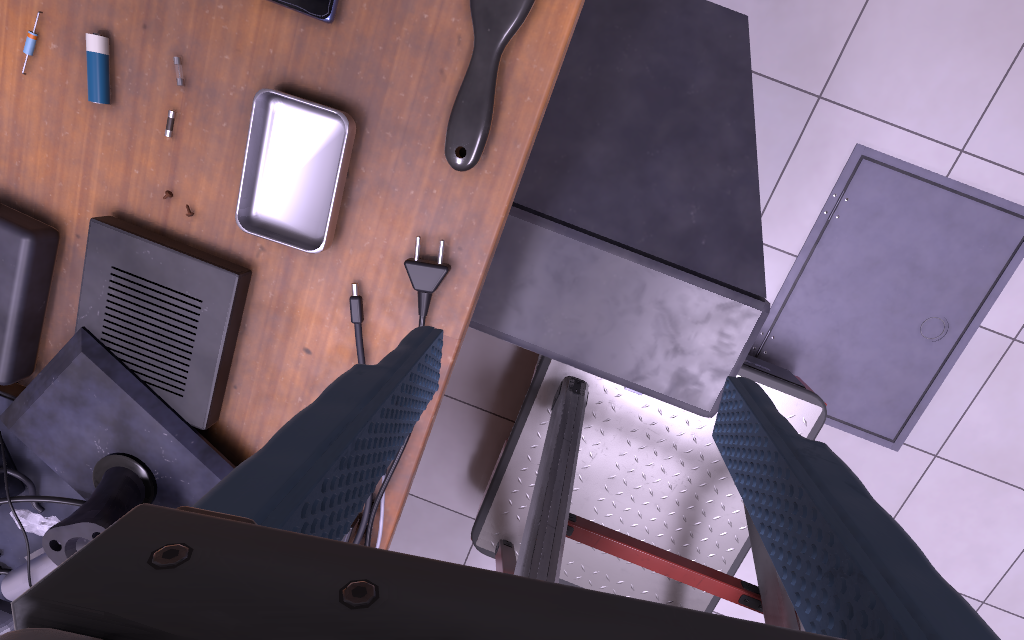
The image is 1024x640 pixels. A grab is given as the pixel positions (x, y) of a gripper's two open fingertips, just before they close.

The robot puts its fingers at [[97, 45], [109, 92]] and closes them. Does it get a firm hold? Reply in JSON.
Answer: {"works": false, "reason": "too_narrow"}

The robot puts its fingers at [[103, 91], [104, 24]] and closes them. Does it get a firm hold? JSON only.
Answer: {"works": false, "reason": "finger_hits_object"}

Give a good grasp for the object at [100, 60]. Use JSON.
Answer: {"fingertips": [[83, 65], [124, 72]]}

